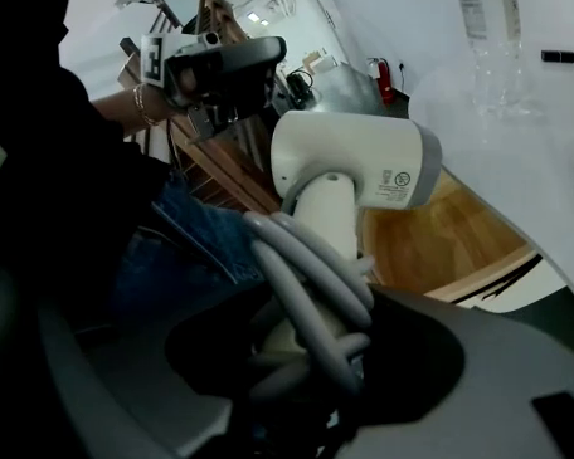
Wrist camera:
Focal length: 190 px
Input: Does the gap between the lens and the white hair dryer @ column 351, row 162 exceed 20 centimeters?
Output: No.
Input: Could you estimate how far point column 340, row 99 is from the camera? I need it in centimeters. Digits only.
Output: 211.2
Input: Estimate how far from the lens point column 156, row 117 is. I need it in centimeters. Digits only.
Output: 21.9
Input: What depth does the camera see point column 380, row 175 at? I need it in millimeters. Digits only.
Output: 103
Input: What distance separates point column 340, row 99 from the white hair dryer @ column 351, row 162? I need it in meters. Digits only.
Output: 2.712
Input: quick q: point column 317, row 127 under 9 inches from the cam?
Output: Yes.
